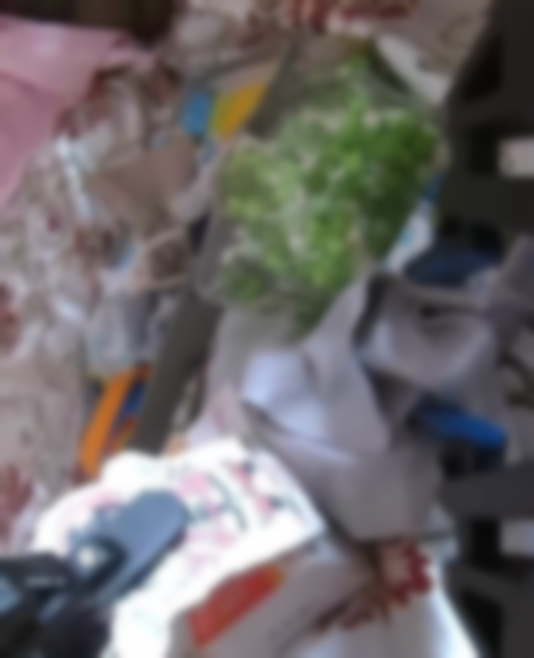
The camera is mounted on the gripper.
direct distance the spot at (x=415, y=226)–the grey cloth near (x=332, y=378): 7.5 centimetres
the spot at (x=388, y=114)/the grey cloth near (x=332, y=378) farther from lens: The spot at (x=388, y=114)
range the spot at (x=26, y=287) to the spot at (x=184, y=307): 42.4 centimetres
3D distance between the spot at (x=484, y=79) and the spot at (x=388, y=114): 12.9 centimetres
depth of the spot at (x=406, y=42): 20.7 centimetres
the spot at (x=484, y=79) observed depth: 7.2 centimetres
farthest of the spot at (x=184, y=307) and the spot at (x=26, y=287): The spot at (x=26, y=287)
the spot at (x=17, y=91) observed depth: 80.2 centimetres
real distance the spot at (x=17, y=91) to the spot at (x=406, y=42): 91.9 centimetres
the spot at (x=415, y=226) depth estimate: 17.4 centimetres
